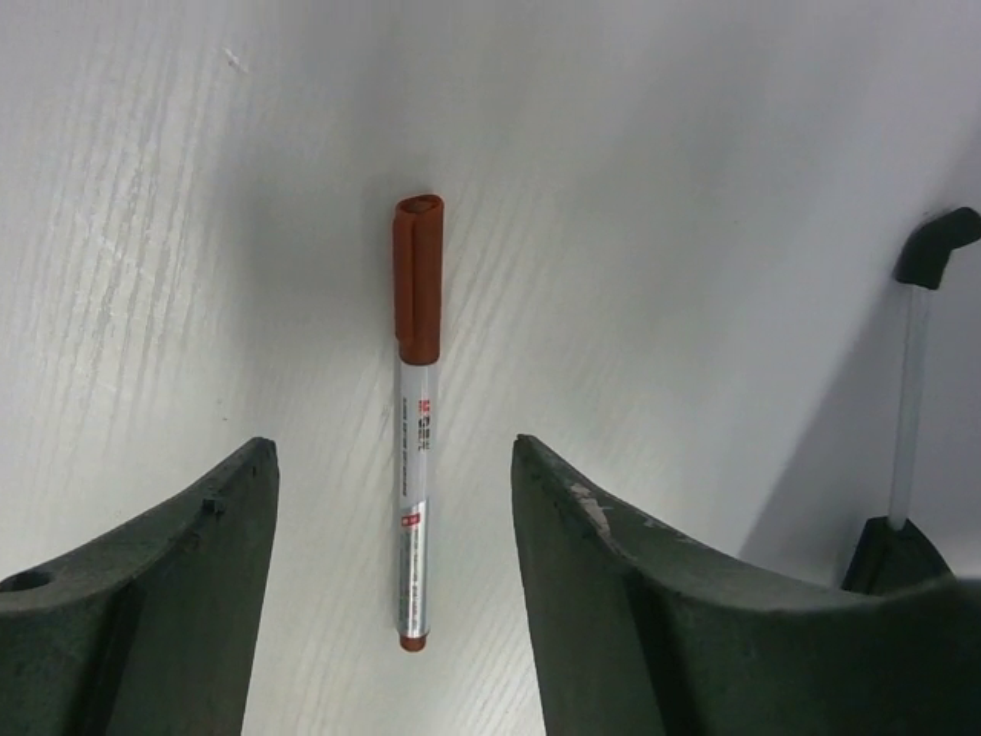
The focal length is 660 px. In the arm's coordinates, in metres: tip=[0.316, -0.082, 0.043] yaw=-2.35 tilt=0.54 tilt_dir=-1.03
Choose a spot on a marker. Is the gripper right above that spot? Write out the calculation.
Marker: at (420, 213)
Where the gripper would land: (374, 391)
Gap right in the picture ≈ 0.011 m
Gap up in the picture ≈ 0.049 m
Picture right, in the arm's axes = (cos(yaw), sin(yaw)) = (cos(-2.35), sin(-2.35)) = (-0.703, -0.711)
Picture up, in the arm's axes = (-sin(yaw), cos(yaw)) = (0.711, -0.703)
Move = gap right * picture right + gap up * picture up = 0.011 * (-0.703, -0.711) + 0.049 * (0.711, -0.703) = (0.027, -0.042) m
Target = tip + move = (0.316, -0.082) + (0.027, -0.042) = (0.343, -0.124) m
Length of the move = sqrt(0.027^2 + (-0.042)^2) = 0.050 m
Lined up (within 0.02 m)? 0.050 >= 0.02, so no
